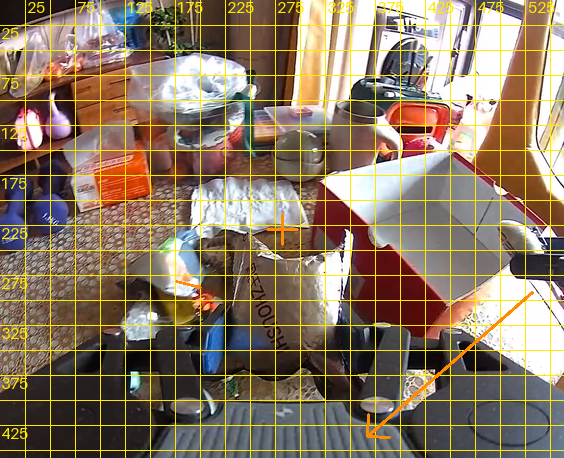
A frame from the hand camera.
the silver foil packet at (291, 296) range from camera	13.1 centimeters
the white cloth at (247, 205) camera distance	50.2 centimeters
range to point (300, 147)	51.4 centimeters
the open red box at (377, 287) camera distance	32.9 centimeters
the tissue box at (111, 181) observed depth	45.5 centimeters
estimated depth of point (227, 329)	13.1 centimeters
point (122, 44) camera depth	131.1 centimeters
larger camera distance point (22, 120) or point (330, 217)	Point (22, 120)
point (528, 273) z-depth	17.8 centimeters
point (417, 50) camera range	179.4 centimeters
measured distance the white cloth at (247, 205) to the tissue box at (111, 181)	22.2 centimeters
